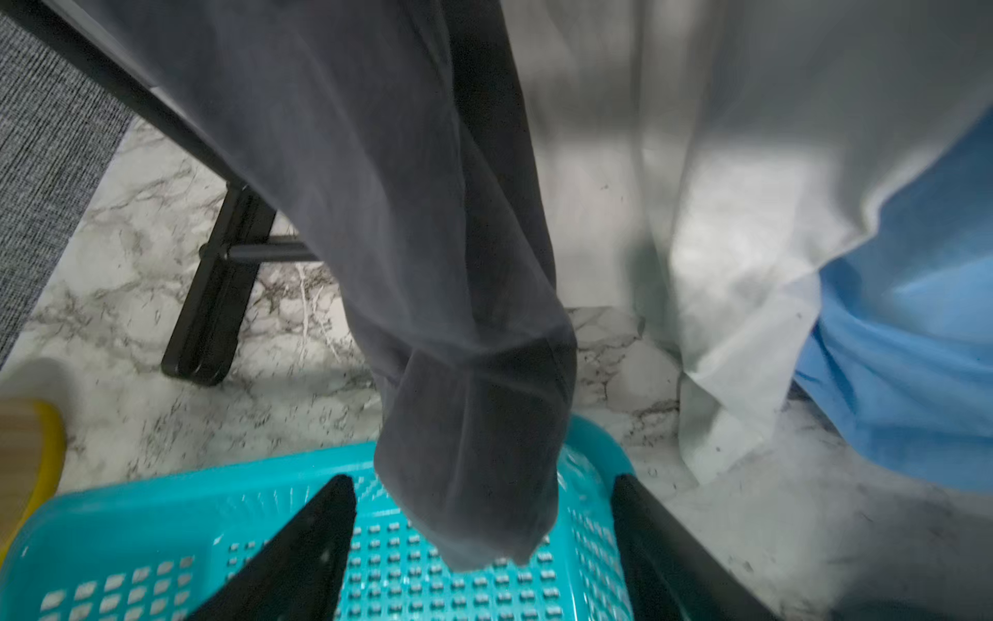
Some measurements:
Is the teal basket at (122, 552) to the gripper's left or to its right?
Answer:
left
How much up-down offset separates the teal basket from the TCP's approach line in the tool frame? Measure in cm. Digits only. Use signs: + is down.
Answer:
+14.5
What's the approach-axis offset to the teal basket from the fingertips? Measure in cm. Digits only.
Answer:
6.6
